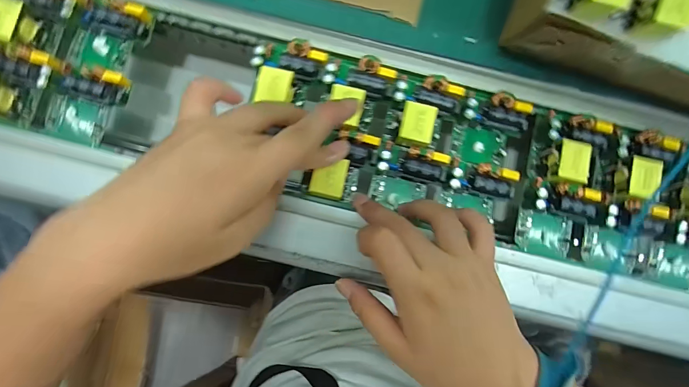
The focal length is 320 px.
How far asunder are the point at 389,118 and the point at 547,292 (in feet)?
0.58

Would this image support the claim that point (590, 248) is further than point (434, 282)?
Yes

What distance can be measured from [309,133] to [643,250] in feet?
0.90

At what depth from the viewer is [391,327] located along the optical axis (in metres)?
0.21

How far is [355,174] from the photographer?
0.25 m

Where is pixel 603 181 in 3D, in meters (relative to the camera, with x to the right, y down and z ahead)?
(0.206, -0.010, 0.254)

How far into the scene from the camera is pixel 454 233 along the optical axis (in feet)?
0.66

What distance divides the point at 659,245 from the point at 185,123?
0.35m

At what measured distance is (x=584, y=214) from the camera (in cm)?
24.0

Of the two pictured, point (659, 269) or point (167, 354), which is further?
point (167, 354)

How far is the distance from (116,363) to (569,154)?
728 mm

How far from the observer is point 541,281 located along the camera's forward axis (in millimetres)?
237

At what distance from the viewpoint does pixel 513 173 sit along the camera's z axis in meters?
0.25

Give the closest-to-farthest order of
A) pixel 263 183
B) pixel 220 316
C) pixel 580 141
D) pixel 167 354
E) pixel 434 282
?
pixel 263 183 < pixel 434 282 < pixel 580 141 < pixel 167 354 < pixel 220 316

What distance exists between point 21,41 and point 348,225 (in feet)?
0.91

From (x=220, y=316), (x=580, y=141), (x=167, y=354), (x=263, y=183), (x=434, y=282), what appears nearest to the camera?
(x=263, y=183)

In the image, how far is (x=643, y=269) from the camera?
25.1 centimetres

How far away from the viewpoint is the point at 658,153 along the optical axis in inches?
9.58

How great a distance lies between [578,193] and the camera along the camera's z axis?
244 millimetres

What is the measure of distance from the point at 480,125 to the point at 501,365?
0.17 metres

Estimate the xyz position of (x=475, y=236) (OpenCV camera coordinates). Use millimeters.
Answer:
(88, 29, 214)

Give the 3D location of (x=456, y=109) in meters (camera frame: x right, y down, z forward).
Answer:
(0.088, -0.066, 0.251)
